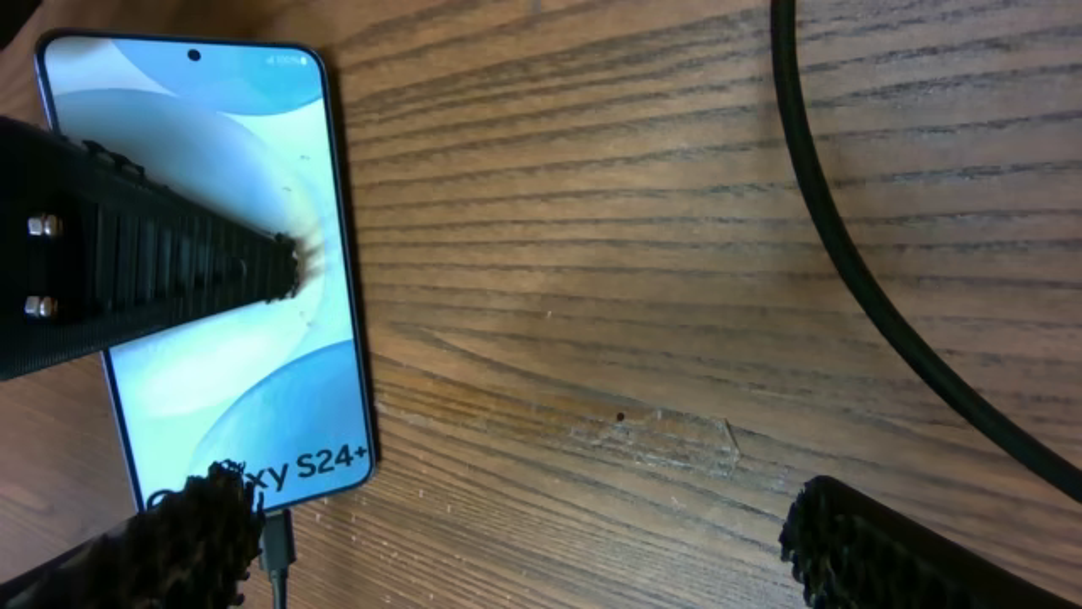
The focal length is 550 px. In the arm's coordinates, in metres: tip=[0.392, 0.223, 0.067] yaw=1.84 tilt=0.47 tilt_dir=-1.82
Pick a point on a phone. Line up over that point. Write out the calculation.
Phone: pixel (239, 388)
Going straight down, the gripper lands at: (639, 374)
Error right in the image: about -0.129 m
Error up in the image: about -0.013 m
Image right, in the arm's axes = (cos(yaw), sin(yaw)) = (cos(1.84), sin(1.84)) = (-0.266, 0.964)
Image up, in the arm's axes = (-sin(yaw), cos(yaw)) = (-0.964, -0.266)
Move = error right * image right + error up * image up = -0.129 * (-0.266, 0.964) + (-0.013) * (-0.964, -0.266) = (0.047, -0.121) m
Goal = tip + move = (0.392, 0.223) + (0.047, -0.121) = (0.439, 0.102) m
Distance to move = sqrt(0.047^2 + (-0.121)^2) = 0.130 m
Lined up before the move (within 0.02 m)? 0.130 >= 0.02, so no
